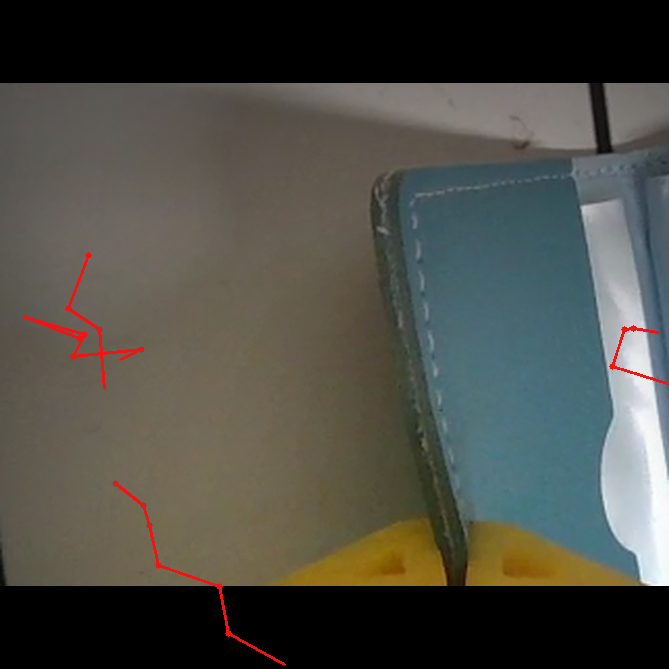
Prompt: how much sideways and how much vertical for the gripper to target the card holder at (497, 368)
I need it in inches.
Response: Lining the jaws up with the card holder at (497, 368) requires a translation of 0.3 inches to the right and 0.7 inches up.

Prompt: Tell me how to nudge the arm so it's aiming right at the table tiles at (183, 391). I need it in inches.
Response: Aiming the tool tip at the table tiles at (183, 391) without moving forward requires 1.2 inches to the left and 0.6 inches up.

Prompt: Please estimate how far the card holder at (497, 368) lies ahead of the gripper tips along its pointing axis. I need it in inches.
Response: The card holder at (497, 368) lies ahead of the gripper tips, along the gripper axis, by 0.5 inches.

